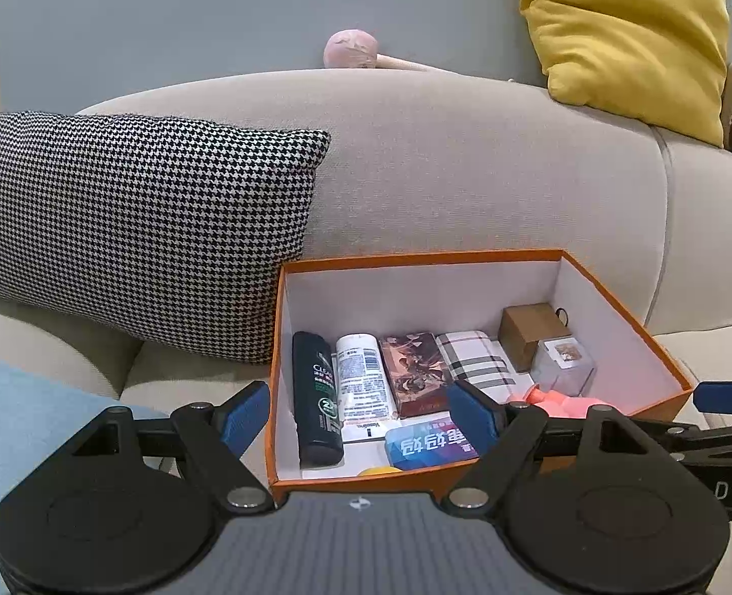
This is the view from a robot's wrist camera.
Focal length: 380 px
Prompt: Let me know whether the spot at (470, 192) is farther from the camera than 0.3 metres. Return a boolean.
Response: true

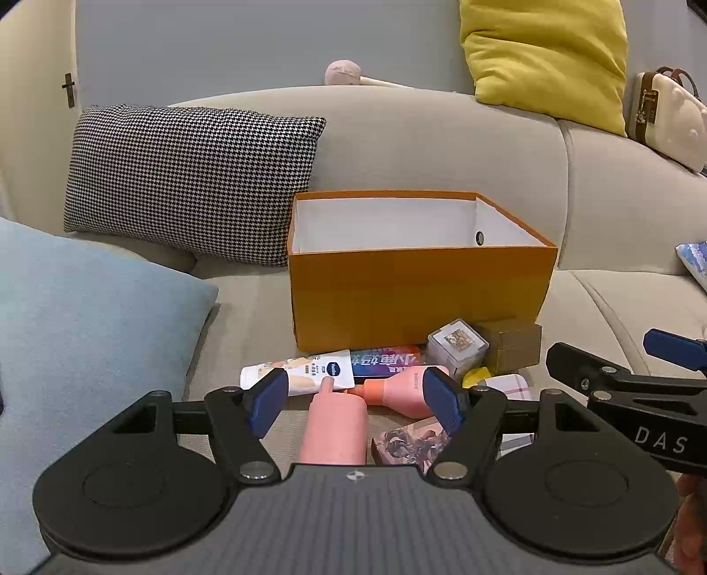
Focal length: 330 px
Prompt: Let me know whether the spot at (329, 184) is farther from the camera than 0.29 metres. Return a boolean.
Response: true

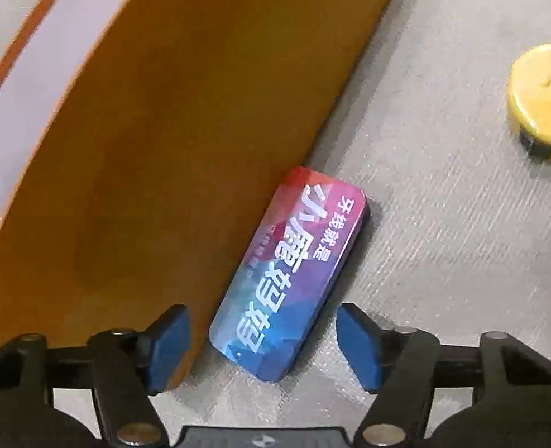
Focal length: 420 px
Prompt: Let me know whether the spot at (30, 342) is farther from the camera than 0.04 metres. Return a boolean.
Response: true

